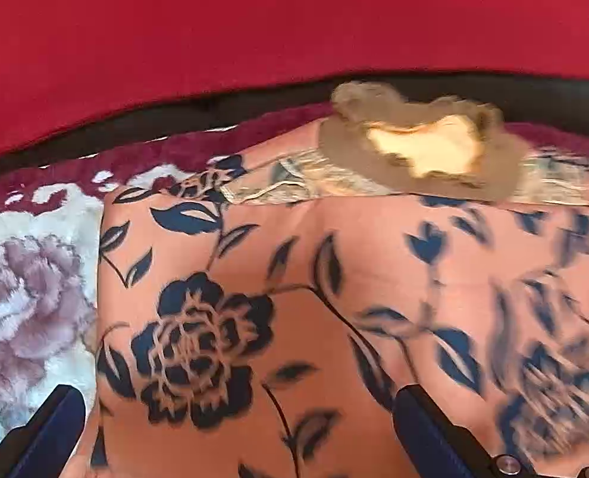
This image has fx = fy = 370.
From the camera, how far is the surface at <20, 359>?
Looks like 196 millimeters.
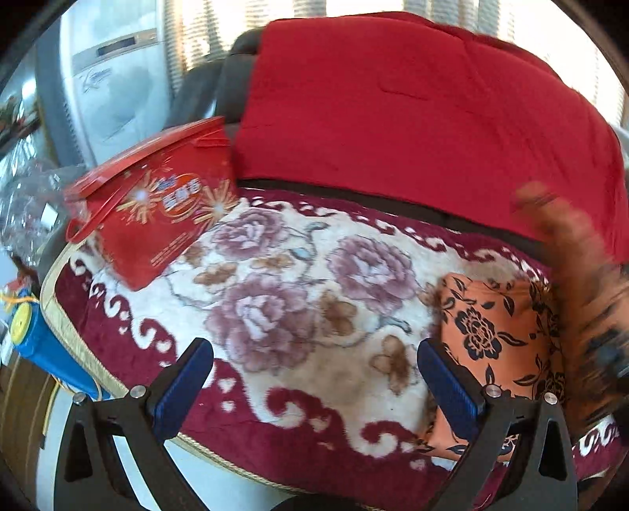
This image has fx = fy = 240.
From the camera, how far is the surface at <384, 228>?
Looks like 438 millimeters.
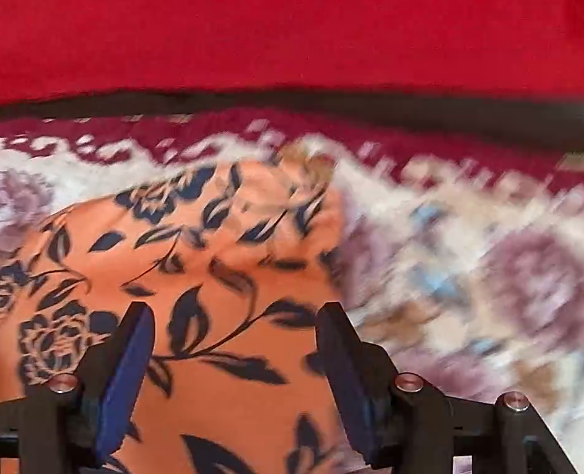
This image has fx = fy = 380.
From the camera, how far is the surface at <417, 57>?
Looks like 364 millimeters.
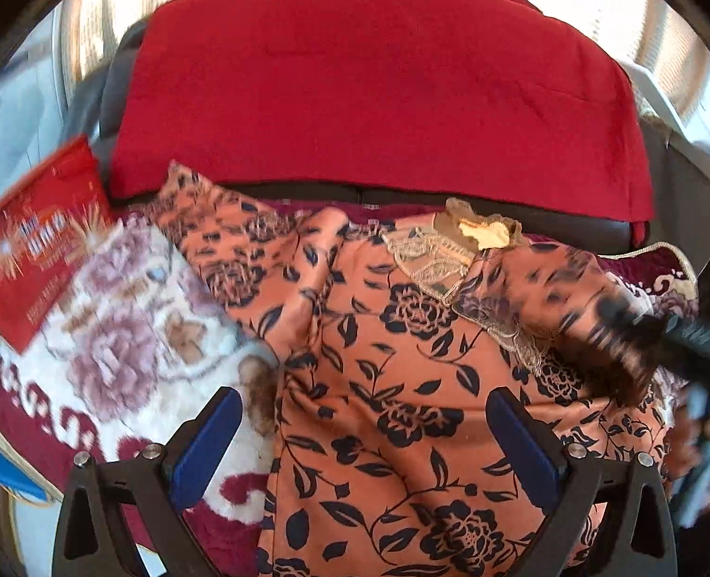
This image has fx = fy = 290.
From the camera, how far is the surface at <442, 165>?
Looks like 477 millimeters.
